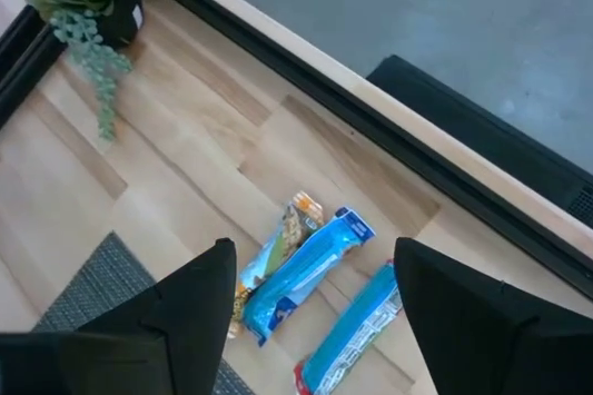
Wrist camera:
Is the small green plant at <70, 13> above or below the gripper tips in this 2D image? above
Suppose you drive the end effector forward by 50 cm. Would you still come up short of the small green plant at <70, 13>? no
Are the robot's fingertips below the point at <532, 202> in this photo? yes
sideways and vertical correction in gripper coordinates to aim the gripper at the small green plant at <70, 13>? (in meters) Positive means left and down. [0.224, -0.099]
